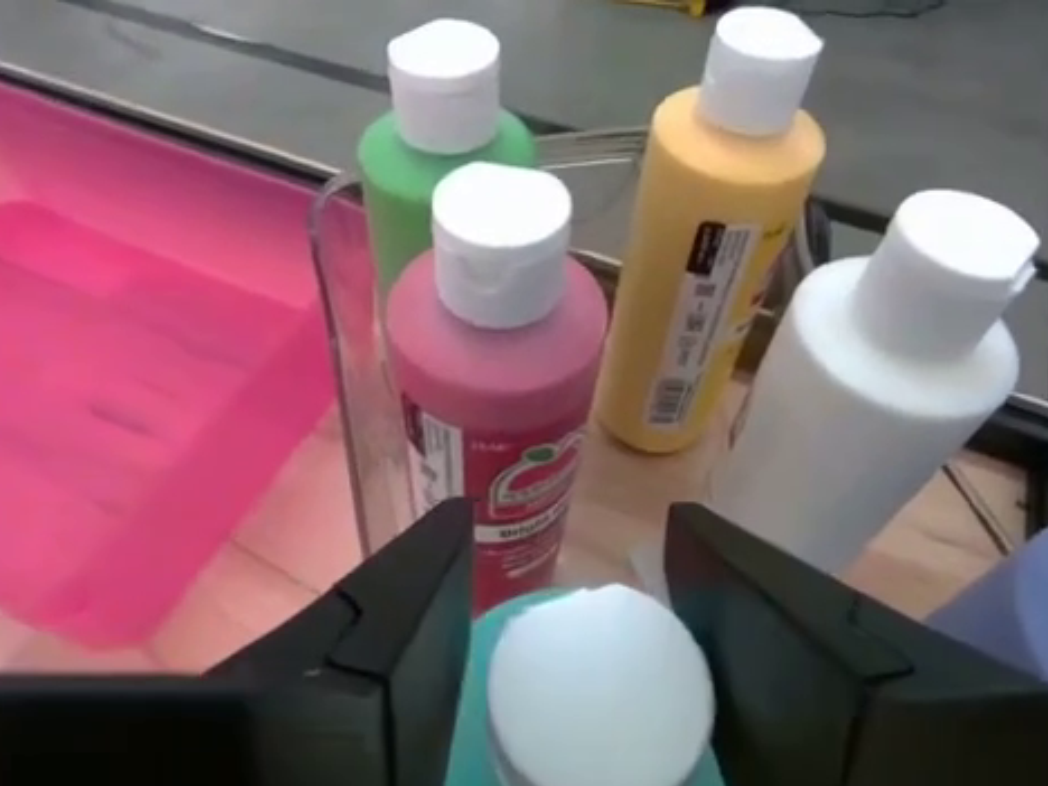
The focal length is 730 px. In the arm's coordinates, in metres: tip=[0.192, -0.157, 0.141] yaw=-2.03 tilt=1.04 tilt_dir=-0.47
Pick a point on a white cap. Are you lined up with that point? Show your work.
White cap: pixel (594, 686)
Going straight down, the gripper lands at: (525, 776)
Gap right in the image: about -0.001 m
Gap up in the image: about -0.028 m (measured parallel to the ground, though from here the point appears above the landing spot)
Image right, in the arm's axes = (cos(yaw), sin(yaw)) = (cos(-2.03), sin(-2.03)) = (-0.443, -0.896)
Image up, in the arm's axes = (-sin(yaw), cos(yaw)) = (0.896, -0.443)
Move = gap right * image right + gap up * image up = -0.001 * (-0.443, -0.896) + (-0.028) * (0.896, -0.443) = (-0.025, 0.013) m
Target = tip + move = (0.192, -0.157) + (-0.025, 0.013) = (0.167, -0.144) m
Length of the move = sqrt((-0.025)^2 + 0.013^2) = 0.028 m
Lined up (within 0.02 m)? 0.028 >= 0.02, so no
